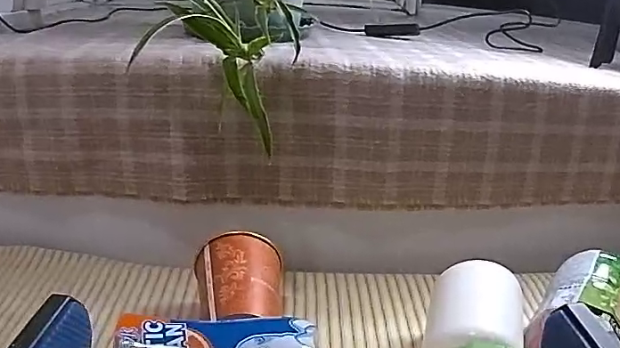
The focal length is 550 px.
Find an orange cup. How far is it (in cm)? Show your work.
Pixel: (237, 267)
Opposite edges: (196, 277), (283, 272)
Apparent span = sqrt((283 - 196)^2 + (277 - 272)^2) = 87 px
Real span: about 6.6 cm
Depth = focal length * real span / apparent span = 550 * 6.6 / 87 = 41.7 cm
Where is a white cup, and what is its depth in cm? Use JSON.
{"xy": [475, 303], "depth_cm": 35.0}
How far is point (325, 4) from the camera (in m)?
1.208
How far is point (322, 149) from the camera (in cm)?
49.0
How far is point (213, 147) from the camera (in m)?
0.482
